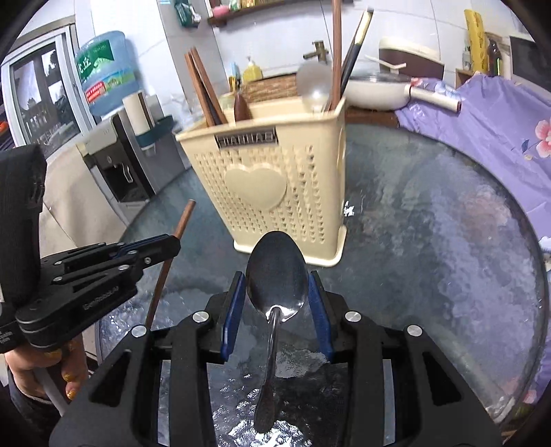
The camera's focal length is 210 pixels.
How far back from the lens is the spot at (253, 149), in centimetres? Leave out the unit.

14.9

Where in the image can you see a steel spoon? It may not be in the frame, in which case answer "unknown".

(277, 271)

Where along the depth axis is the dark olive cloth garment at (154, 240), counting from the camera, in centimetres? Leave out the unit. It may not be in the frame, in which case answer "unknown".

unknown

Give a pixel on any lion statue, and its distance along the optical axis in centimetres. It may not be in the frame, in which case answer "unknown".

unknown

